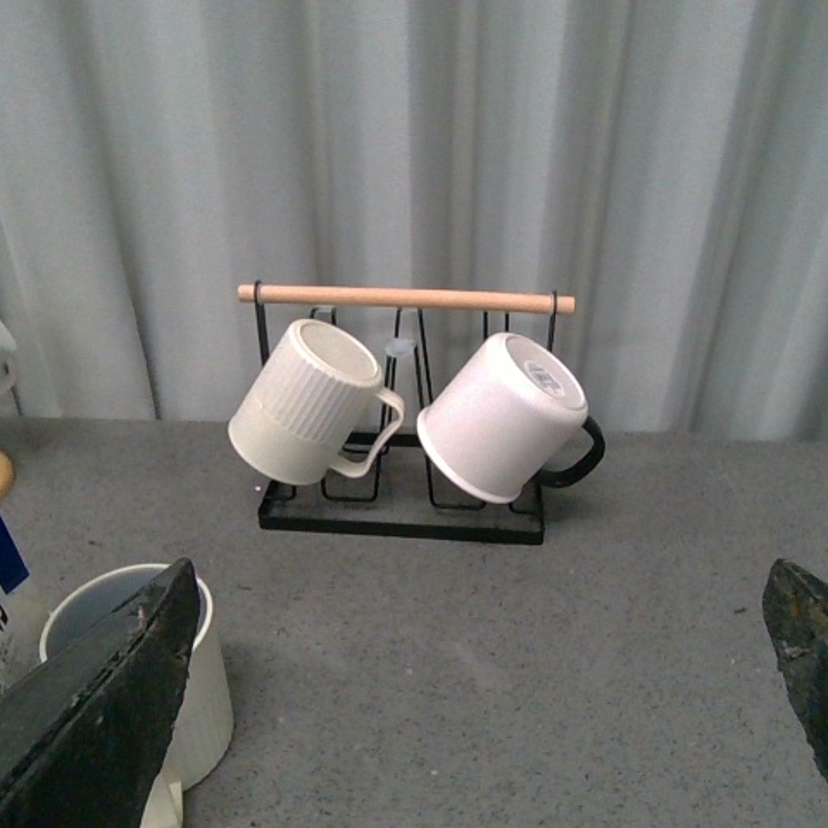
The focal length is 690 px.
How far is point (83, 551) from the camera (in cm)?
52.6
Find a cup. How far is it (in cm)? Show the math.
Location: (319, 378)
Edge pixels: (276, 480), (363, 346)
Span in the image = sqrt((363 - 276)^2 + (480 - 346)^2) = 160 px
True span ≈ 11.6 cm
Distance from the camera = focal length * true span / span in the image = 690 * 11.6 / 160 = 50.0 cm
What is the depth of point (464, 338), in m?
0.577
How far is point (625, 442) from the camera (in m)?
0.672
